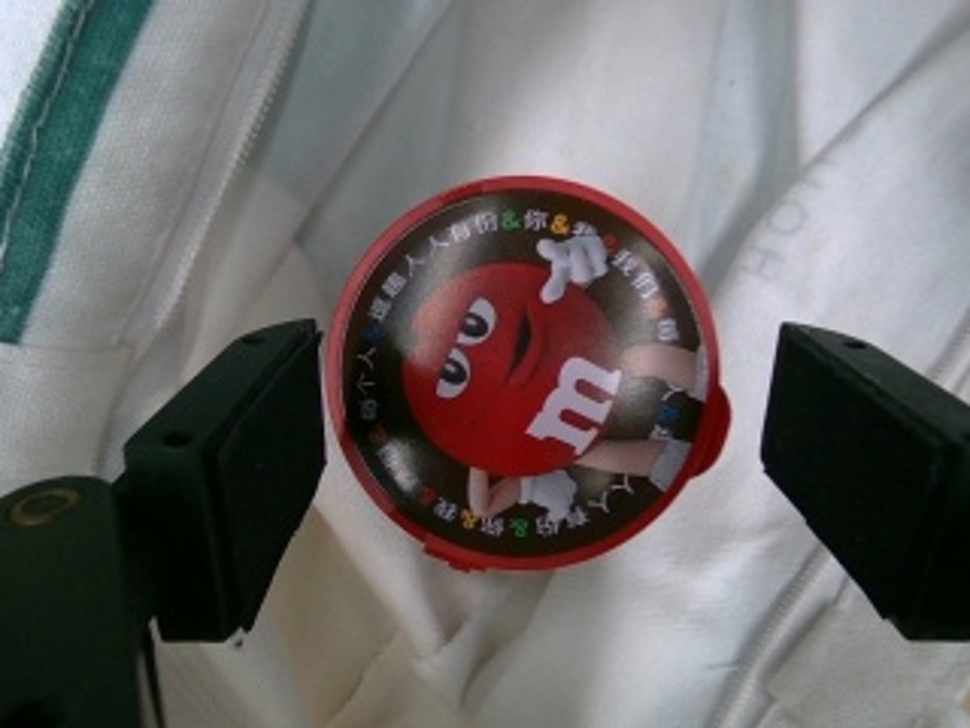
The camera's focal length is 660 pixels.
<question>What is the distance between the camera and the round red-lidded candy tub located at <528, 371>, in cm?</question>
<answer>Roughly 10.5 centimetres.</answer>
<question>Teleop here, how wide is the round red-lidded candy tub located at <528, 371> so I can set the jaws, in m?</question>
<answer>Roughly 0.064 metres.</answer>
